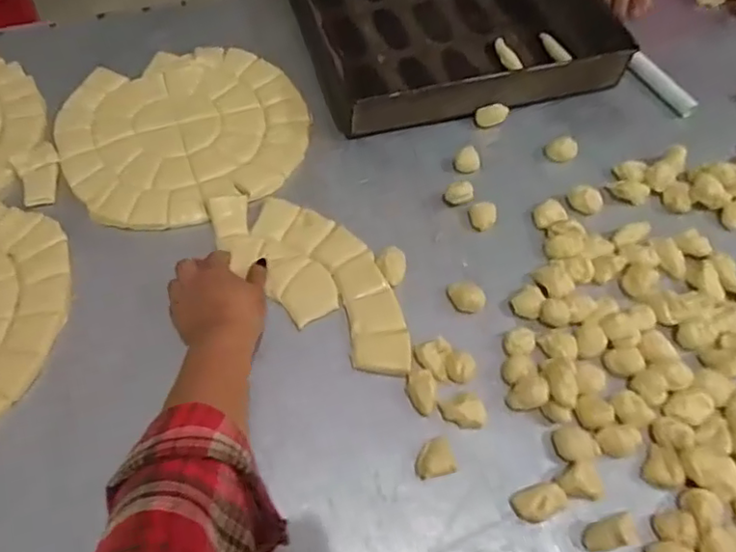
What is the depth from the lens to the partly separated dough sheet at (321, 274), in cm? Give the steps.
Opposite edges: (213, 197), (408, 372)
Physical size parallel to the image plane ≈ 27.7 cm
Size in the image = √((408 - 213)² + (372 - 197)²) = 262 px
Focal length ≈ 590 px
Distance from the camera = focal length · physical size / size in the image = 590 · 27.7 / 262 = 62.4 cm
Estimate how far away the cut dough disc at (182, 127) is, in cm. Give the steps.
Opposite edges: (53, 138), (309, 138)
Physical size parallel to the image plane ≈ 32.2 cm
Size in the image = 309 - 53 = 256 px
Distance from the camera = focal length · physical size / size in the image = 590 · 32.2 / 256 = 74.2 cm
